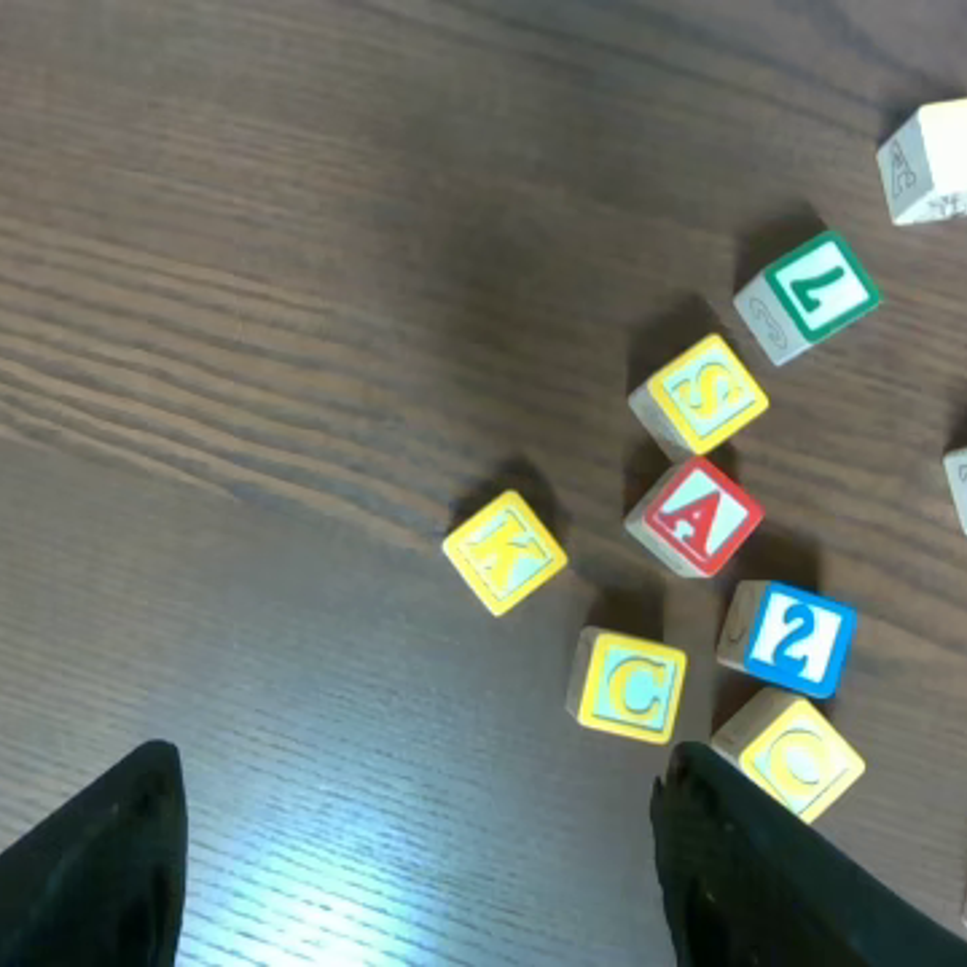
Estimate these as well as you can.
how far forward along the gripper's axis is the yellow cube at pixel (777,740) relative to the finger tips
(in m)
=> 0.138 metres or so.
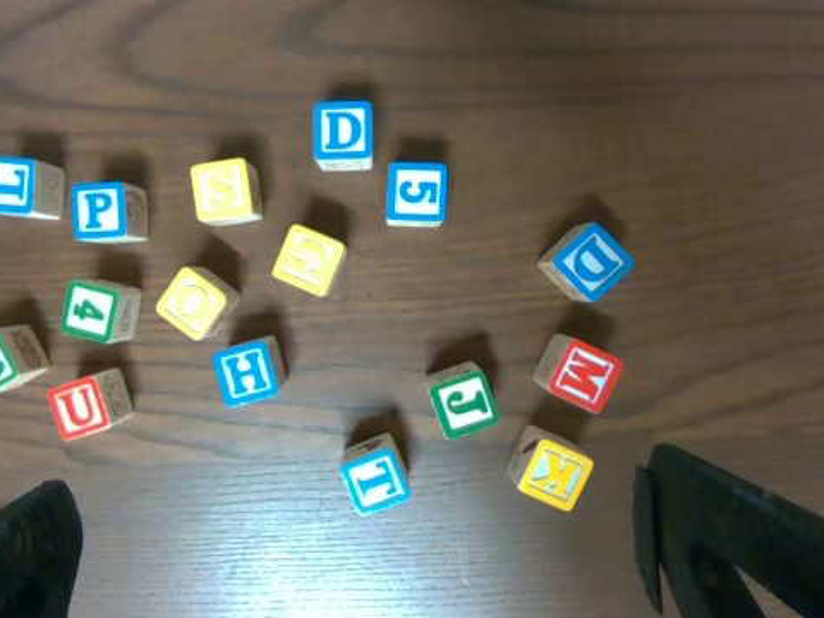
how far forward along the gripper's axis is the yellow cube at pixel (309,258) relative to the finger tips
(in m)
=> 0.207 metres or so.
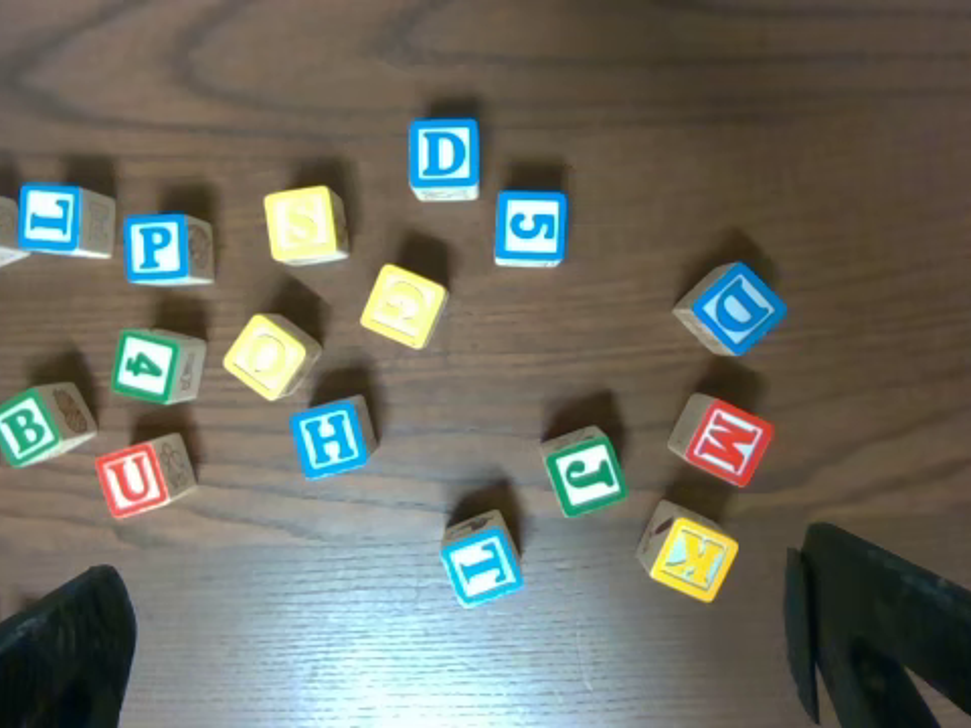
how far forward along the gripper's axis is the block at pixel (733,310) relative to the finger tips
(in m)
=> 0.195 metres or so.
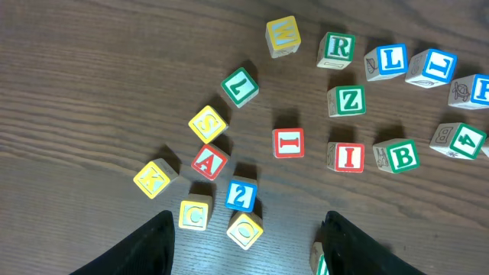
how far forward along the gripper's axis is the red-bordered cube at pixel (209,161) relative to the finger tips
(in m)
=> 0.153 metres or so.
